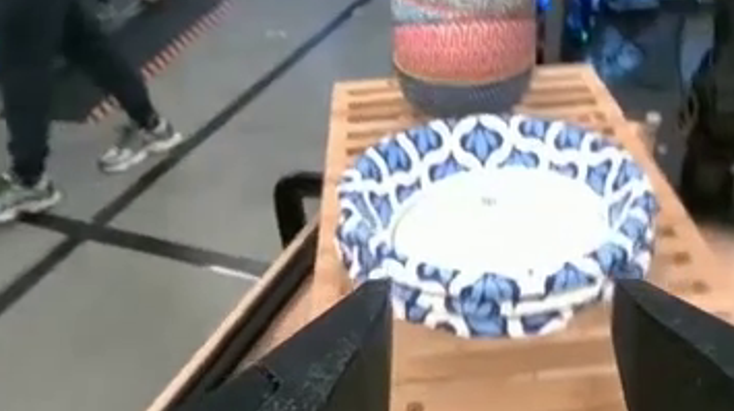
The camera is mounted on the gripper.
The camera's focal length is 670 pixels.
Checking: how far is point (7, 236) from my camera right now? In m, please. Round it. 2.5 m
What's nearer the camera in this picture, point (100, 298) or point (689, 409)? point (689, 409)
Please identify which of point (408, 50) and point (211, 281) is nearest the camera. point (408, 50)
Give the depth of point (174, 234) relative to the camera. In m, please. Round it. 2.4 m
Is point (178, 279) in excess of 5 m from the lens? no
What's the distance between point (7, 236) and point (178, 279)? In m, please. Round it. 0.7 m
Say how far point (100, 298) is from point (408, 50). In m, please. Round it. 1.9 m
